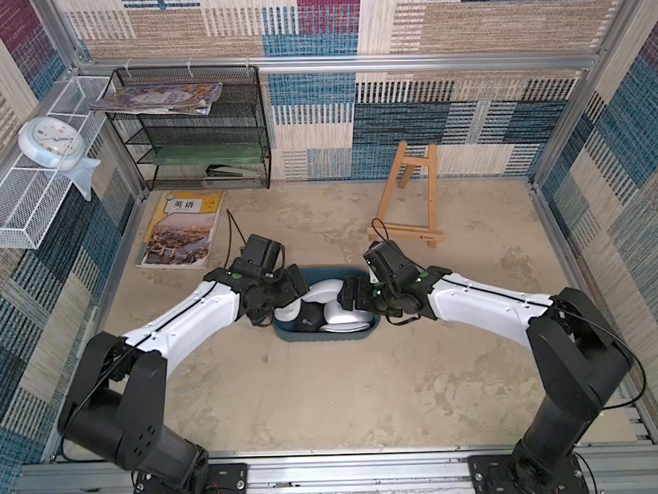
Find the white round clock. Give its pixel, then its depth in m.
(56, 143), 0.764 m
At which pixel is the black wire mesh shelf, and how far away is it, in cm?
(214, 149), 113.2 cm
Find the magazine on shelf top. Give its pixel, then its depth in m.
(149, 99), 0.884 m
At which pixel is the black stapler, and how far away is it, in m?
(215, 169), 1.117 m
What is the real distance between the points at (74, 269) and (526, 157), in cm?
122.0
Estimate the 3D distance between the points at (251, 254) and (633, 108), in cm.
84.6
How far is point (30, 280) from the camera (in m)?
0.805
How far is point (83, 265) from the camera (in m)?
0.982
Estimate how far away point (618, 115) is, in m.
0.923
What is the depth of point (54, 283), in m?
0.874
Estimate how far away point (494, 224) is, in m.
1.124
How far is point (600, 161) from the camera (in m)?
0.989
